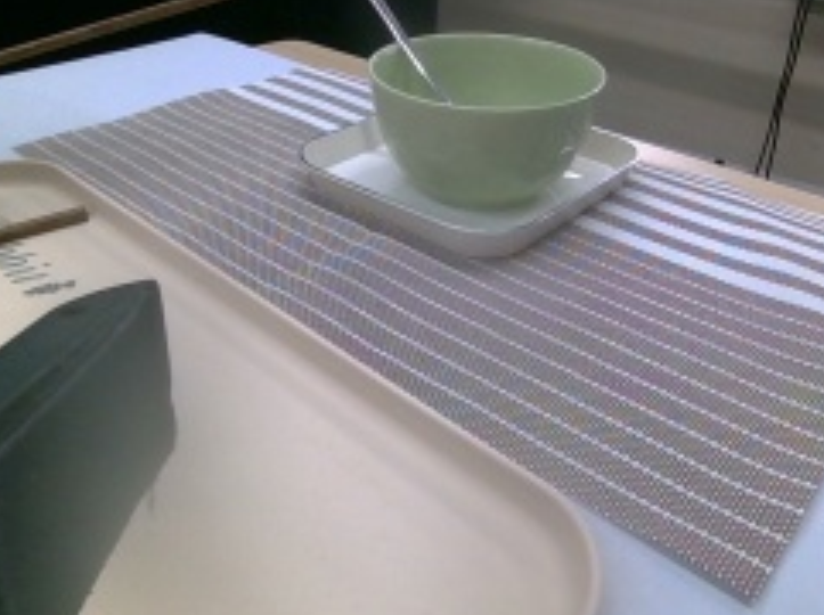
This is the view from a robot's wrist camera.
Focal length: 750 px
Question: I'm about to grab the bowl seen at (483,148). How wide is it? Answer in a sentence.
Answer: My estimate is 4.0 inches.

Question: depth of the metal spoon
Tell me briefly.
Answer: About 16.3 inches.

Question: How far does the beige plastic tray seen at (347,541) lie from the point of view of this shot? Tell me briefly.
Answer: Depth: 8.1 inches.

